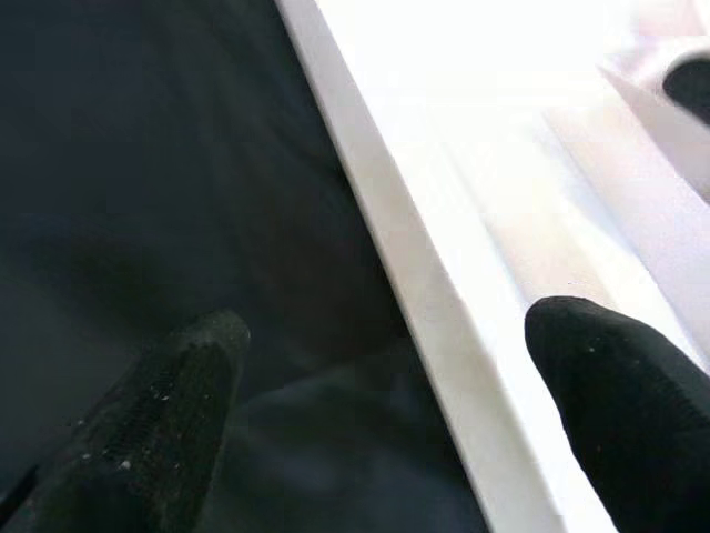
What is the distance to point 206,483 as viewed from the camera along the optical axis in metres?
0.075

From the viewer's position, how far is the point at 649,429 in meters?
0.066

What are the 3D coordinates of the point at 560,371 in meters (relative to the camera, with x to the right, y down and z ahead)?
(0.040, 0.021, 0.088)

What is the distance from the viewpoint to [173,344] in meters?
0.077

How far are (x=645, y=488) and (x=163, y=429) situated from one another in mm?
70

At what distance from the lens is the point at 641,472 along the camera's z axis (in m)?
0.067

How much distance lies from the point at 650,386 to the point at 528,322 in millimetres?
37

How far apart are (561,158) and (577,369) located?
0.588ft

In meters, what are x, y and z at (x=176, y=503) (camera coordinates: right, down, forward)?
(-0.026, 0.034, 0.065)

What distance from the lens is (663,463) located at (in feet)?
0.205

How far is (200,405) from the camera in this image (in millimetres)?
74

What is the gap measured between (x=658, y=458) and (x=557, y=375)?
2.6cm

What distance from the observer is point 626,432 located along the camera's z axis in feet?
0.231

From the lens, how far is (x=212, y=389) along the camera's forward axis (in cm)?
7.8

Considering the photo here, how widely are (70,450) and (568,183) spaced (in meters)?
0.232

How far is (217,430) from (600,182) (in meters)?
0.222

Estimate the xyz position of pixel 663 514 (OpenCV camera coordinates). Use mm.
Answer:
(43, 35, 63)

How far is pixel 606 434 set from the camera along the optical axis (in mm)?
74
